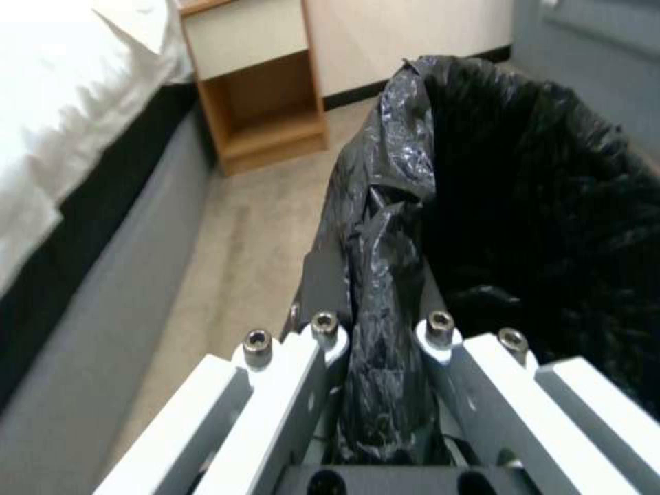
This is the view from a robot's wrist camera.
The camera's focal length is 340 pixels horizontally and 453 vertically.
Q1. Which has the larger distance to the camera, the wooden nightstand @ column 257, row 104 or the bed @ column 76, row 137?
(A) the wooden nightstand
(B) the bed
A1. (A)

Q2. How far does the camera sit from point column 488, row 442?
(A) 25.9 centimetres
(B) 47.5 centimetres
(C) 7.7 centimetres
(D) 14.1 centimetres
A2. (C)

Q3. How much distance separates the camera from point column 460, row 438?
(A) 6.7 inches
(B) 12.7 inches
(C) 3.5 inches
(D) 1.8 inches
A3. (C)

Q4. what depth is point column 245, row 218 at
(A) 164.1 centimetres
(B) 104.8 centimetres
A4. (B)

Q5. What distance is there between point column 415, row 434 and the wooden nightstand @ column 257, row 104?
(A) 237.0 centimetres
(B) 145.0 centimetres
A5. (B)

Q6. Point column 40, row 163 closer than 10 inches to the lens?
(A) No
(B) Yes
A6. (A)

